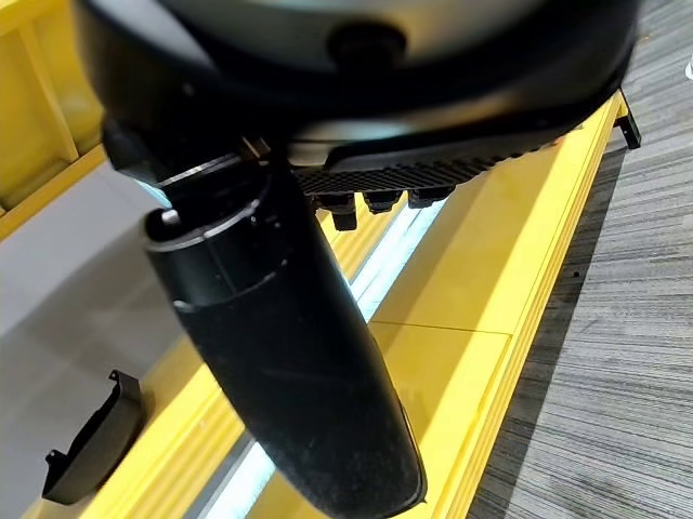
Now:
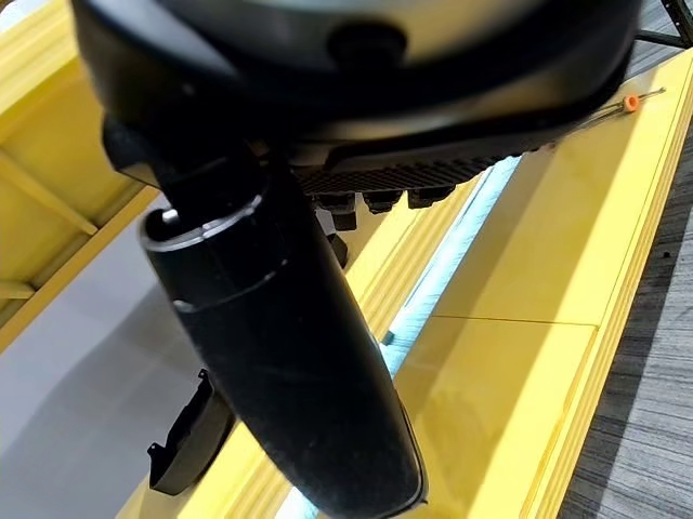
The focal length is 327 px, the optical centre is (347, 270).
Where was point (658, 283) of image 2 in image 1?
[568, 299]
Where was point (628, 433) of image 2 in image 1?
[536, 434]
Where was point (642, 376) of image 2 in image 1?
[550, 383]
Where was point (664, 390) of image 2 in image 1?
[567, 396]
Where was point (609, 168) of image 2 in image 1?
[532, 193]
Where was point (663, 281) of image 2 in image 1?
[572, 297]
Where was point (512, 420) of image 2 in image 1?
[433, 422]
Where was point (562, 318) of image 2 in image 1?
[482, 327]
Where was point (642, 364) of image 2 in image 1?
[551, 372]
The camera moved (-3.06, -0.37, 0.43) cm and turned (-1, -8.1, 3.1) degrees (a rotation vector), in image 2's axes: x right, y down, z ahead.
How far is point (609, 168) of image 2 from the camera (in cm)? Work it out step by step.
Match in image 1: (532, 193)
Lens distortion: small
Without the rotation = (532, 193) rotated by (1, 8.1, -3.1) degrees = (595, 167)
Disparity in x = 595 − 609 = -14 px
Pixels from centre = 595 − 347 = 248 px
Depth = (focal length × move right − pixels from centre × move ahead) / disparity = (327 × (-3.06) − 248 × 0.43) / (-14) = (-1000.62 − 106.64) / (-14) = -1107.26 / (-14) = 79.1 cm
